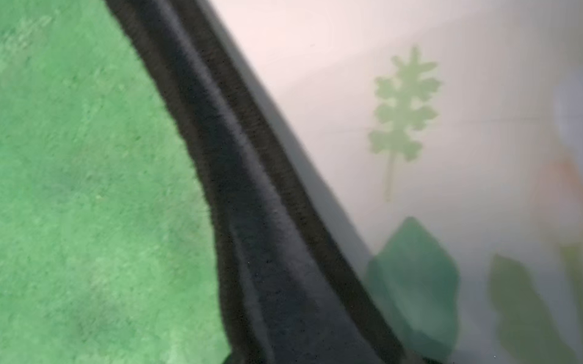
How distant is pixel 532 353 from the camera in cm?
13.6

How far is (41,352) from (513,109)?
0.170 metres

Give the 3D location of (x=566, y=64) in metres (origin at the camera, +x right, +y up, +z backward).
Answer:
(0.093, 0.037, -0.131)

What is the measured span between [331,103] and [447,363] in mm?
87

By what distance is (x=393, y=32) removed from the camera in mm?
133

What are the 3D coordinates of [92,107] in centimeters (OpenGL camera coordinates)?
(-6.6, 2.4, -13.7)

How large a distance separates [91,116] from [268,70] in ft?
0.197

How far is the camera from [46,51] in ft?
0.451

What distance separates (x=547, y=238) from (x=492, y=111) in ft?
0.139

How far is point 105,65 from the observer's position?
0.447 feet

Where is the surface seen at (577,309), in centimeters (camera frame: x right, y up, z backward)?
(9.3, -3.8, -13.5)

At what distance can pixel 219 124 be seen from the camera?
0.446 ft

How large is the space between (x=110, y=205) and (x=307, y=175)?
2.57 inches

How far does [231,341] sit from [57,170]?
0.253 ft

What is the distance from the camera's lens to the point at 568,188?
13.3 centimetres

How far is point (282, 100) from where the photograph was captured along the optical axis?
0.135 metres

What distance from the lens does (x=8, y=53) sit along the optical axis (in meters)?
0.138

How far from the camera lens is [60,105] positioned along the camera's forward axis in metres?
0.138
